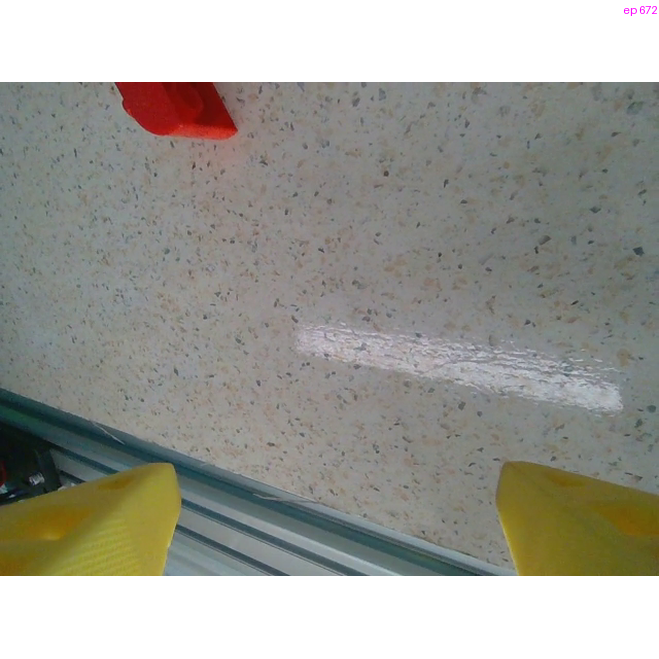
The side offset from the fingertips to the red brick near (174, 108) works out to 2 in left.
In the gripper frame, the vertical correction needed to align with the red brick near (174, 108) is 3 in up.
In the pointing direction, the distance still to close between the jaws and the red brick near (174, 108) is 4 in.
